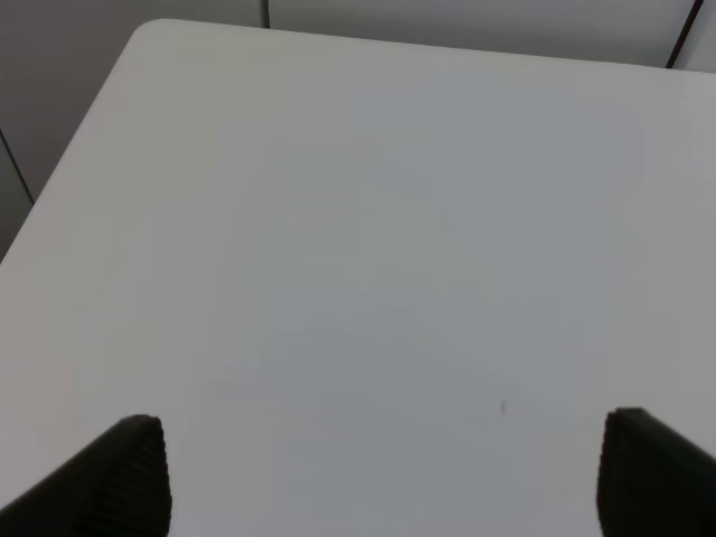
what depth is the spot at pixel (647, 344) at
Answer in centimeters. Close to 41.7 cm.
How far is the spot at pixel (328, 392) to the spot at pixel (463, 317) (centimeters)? ~9.9 cm
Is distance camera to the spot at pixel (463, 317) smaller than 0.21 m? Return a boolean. False
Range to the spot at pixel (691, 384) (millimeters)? Its depth is about 400 mm.
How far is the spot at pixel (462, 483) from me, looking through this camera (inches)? I'd estimate 13.8 in.
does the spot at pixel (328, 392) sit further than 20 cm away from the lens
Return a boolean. True
